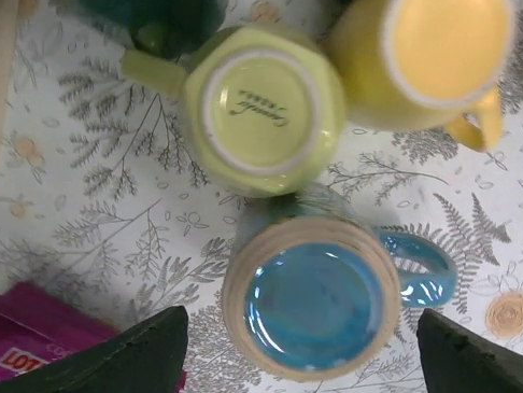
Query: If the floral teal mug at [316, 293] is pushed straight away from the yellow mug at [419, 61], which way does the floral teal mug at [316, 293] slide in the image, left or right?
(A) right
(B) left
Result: (B)
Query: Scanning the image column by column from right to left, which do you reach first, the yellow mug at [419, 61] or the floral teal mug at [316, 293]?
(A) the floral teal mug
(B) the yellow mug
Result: (B)
